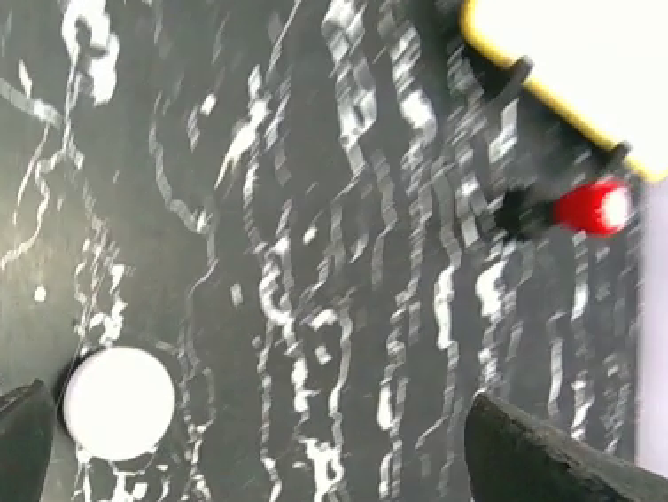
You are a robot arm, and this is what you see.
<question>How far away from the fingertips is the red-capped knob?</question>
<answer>Around 370 mm, I'd say.</answer>
